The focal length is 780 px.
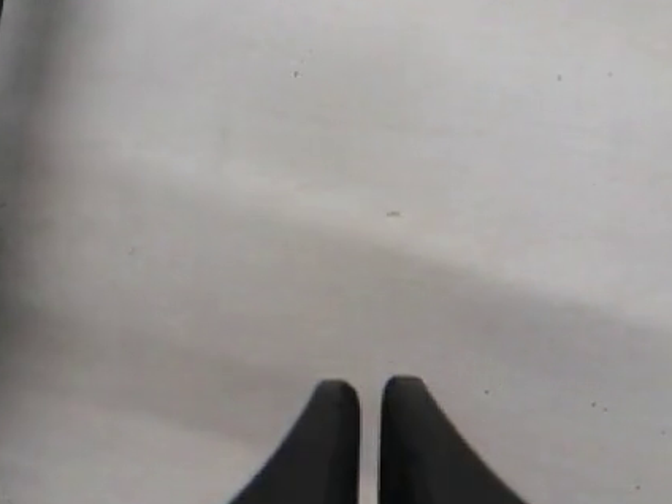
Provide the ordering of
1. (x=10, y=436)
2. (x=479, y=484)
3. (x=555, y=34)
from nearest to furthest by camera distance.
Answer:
(x=479, y=484), (x=555, y=34), (x=10, y=436)

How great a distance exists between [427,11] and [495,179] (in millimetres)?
49

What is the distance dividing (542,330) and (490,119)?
0.062 m

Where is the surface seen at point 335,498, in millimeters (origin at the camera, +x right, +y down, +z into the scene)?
(0, 26, 82)

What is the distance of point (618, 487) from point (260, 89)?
15.6 centimetres

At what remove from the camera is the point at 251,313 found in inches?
8.88

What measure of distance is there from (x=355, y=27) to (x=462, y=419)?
116 mm

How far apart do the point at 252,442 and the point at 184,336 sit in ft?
0.124

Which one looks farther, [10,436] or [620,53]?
[10,436]

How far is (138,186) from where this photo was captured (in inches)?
8.63

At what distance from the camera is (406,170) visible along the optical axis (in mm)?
217

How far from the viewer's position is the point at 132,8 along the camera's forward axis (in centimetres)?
21.0

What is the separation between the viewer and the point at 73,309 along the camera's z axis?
22.7 centimetres

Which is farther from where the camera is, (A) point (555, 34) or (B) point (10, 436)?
(B) point (10, 436)

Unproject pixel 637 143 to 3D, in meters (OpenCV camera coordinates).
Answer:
(0.083, -0.030, 0.214)

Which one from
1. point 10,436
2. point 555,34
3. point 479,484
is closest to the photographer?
point 479,484

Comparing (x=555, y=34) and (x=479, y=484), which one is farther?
(x=555, y=34)

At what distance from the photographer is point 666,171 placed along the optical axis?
0.216 metres

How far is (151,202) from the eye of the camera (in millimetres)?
220

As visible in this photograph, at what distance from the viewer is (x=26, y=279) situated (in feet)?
0.738

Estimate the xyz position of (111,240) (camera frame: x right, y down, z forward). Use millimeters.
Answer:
(-63, -3, 222)

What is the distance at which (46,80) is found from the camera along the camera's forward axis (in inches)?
8.44

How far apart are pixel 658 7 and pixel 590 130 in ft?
0.117
